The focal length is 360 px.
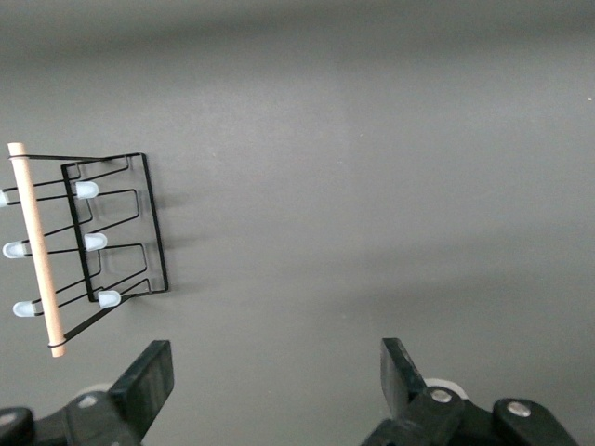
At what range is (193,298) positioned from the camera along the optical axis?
0.592 metres

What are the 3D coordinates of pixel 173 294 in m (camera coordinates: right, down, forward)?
(-0.209, 0.111, 0.592)

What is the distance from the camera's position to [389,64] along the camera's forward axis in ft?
1.755

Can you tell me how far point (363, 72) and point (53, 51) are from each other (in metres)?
0.469

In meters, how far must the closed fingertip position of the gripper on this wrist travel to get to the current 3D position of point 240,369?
0.488

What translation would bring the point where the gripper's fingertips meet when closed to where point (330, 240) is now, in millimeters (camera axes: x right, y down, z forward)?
(58, -41, 410)

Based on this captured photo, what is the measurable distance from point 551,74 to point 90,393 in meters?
0.670

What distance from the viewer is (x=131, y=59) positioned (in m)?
0.540

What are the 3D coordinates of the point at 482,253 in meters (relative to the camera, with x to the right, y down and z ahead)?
(0.292, 0.042, 0.573)

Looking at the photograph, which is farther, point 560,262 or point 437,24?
point 560,262

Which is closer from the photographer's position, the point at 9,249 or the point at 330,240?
the point at 9,249

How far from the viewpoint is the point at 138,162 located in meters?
0.562

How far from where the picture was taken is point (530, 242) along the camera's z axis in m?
0.569

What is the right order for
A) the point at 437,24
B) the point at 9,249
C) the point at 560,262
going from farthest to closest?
the point at 560,262 → the point at 437,24 → the point at 9,249

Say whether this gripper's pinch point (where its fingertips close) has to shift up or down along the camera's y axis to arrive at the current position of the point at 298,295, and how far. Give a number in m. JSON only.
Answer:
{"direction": "down", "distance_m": 0.050}

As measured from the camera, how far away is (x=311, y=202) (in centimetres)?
56.6

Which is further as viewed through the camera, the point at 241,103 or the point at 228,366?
the point at 228,366

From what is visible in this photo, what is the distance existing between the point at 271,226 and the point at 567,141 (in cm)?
47.3

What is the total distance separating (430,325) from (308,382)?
0.743 feet

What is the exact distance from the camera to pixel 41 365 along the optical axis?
61.4 cm

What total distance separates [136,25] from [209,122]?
0.177m

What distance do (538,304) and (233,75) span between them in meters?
0.606

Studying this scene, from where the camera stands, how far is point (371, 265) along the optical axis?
579 mm

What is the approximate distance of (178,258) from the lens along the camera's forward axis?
58.3 centimetres

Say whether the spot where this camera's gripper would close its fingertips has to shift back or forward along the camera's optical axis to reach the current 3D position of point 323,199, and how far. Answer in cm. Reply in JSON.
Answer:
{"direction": "forward", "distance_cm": 40.1}

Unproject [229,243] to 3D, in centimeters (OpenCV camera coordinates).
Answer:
(-11.4, 2.7, 57.8)

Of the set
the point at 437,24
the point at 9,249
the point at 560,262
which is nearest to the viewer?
the point at 9,249
